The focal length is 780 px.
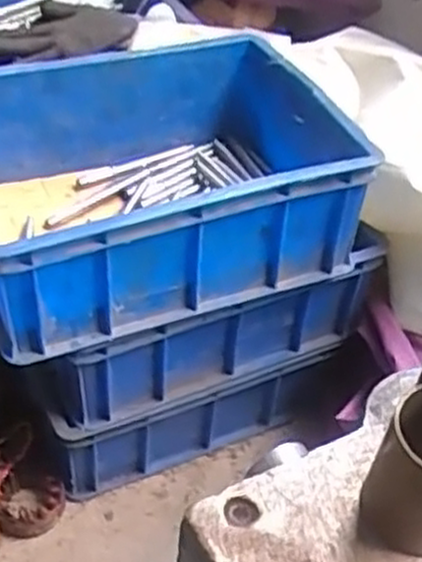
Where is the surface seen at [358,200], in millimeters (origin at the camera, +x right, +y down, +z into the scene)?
(149, -78, 805)

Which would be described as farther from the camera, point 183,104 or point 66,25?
point 66,25

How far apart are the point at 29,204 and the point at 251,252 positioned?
0.29m

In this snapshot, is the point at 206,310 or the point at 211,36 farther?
the point at 211,36

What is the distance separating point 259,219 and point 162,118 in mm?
239

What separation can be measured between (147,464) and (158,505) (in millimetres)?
59

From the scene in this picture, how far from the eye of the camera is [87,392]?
835mm

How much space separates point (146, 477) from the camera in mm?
983

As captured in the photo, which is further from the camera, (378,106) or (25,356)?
(378,106)

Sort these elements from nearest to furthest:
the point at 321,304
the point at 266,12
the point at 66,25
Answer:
the point at 321,304 → the point at 66,25 → the point at 266,12

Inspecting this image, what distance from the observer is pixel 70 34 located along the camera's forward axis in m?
1.02

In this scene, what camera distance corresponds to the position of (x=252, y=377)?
3.151 ft

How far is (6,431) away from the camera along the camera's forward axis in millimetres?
938

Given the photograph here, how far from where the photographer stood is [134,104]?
92.3cm

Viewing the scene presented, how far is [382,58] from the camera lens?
99.2cm

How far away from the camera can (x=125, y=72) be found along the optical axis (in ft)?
2.92

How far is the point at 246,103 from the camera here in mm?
933

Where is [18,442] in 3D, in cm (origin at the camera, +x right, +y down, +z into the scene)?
(-23.9, 20.0, 94.4)

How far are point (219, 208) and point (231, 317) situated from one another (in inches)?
6.43

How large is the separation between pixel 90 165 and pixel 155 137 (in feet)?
0.29

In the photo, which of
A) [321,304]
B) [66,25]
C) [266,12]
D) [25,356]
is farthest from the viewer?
[266,12]

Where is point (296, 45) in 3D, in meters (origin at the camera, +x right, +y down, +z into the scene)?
(0.109, -0.294, 1.043)

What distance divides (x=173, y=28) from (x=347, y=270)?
1.176ft
